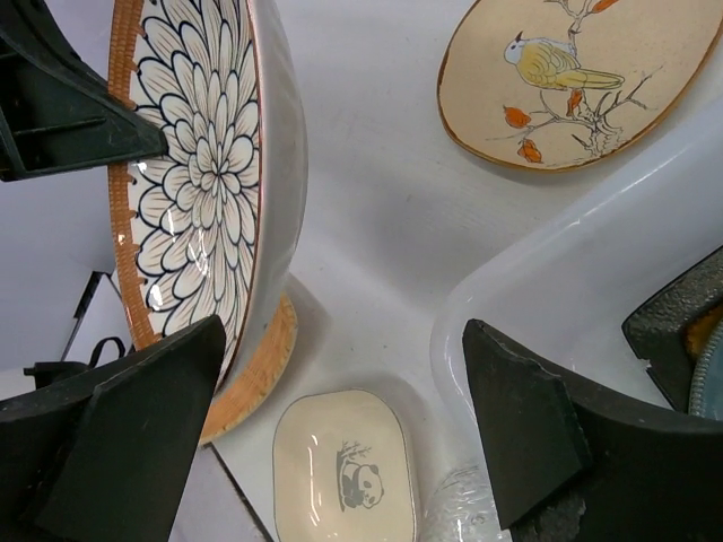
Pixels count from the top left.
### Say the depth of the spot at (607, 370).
I'd estimate 278 millimeters.

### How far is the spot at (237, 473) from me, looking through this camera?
Estimated at 470 millimeters.

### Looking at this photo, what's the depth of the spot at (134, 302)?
The depth is 248 millimeters.

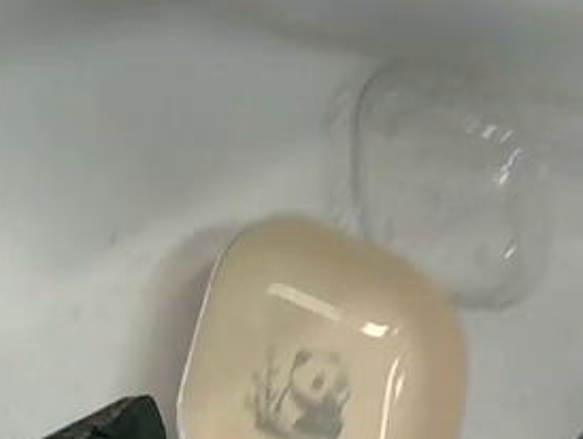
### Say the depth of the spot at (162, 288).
I'd estimate 386 millimeters.

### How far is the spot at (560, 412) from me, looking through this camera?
Estimated at 487 millimeters.

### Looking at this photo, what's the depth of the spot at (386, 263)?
The depth is 418 millimeters.

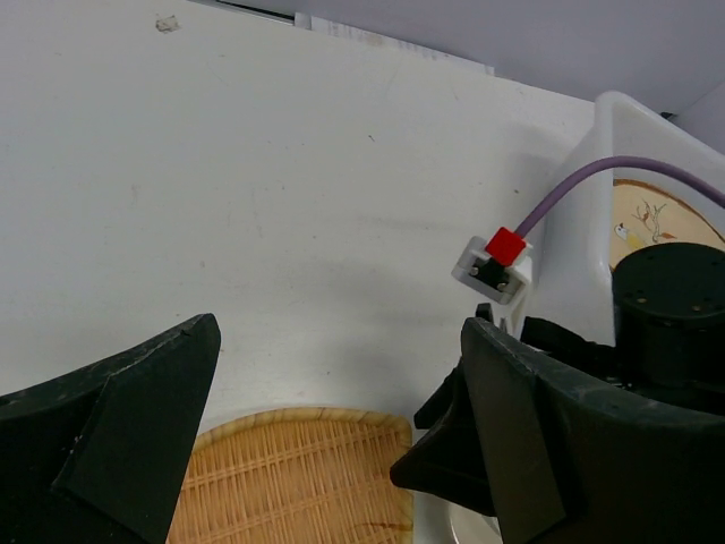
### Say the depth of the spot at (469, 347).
I'd estimate 140 millimeters.

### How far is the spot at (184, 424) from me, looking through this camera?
Estimated at 123 millimeters.

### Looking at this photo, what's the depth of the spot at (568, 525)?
The depth is 77 millimeters.

